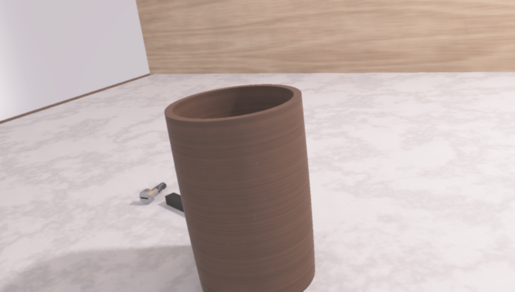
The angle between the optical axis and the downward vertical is 71 degrees.
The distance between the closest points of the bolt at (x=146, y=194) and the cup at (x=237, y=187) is 104 mm.
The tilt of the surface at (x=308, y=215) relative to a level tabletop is 89 degrees.
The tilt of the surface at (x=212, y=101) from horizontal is 90 degrees.
